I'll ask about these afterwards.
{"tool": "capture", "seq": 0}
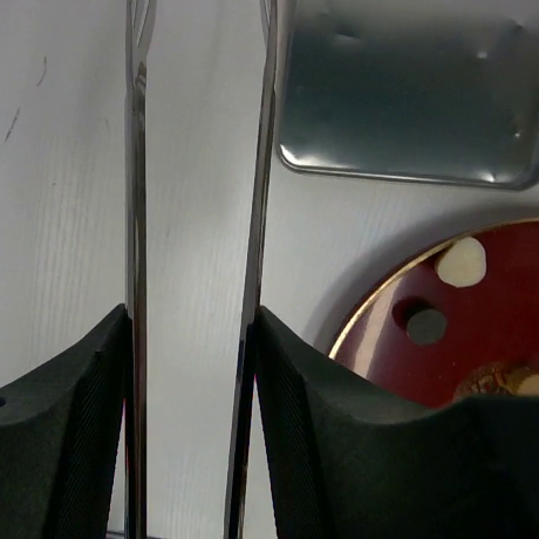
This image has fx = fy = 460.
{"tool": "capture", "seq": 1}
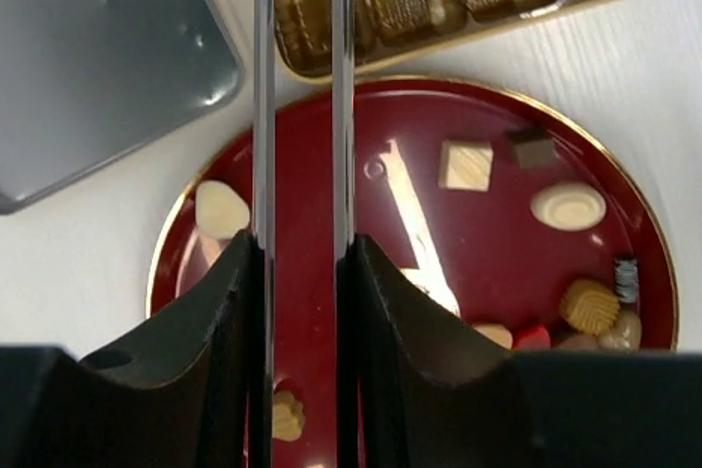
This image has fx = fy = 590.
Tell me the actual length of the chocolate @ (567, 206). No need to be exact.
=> about 4 cm
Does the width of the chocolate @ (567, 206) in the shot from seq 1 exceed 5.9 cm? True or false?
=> false
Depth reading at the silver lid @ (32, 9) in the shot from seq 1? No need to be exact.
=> about 33 cm
